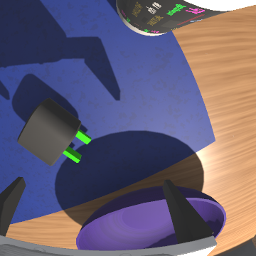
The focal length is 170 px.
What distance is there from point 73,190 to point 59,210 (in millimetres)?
52

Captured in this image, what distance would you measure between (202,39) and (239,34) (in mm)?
48

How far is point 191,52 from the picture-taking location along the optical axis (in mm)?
134

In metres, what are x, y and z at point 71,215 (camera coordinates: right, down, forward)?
(-0.078, 0.126, 0.209)

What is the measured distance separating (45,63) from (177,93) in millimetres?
120

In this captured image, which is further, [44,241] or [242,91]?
[44,241]

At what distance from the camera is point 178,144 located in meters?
0.170

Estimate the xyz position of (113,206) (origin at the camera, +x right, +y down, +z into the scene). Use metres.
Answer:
(-0.012, 0.069, 0.137)

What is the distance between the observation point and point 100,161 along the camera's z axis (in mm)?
172

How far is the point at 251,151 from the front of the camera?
0.187 m

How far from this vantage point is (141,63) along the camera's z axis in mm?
134

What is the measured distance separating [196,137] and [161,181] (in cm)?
6.5

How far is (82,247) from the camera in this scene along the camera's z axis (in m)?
0.168

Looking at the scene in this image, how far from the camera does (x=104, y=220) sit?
19.7 cm

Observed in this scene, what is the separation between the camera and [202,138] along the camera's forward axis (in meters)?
0.170
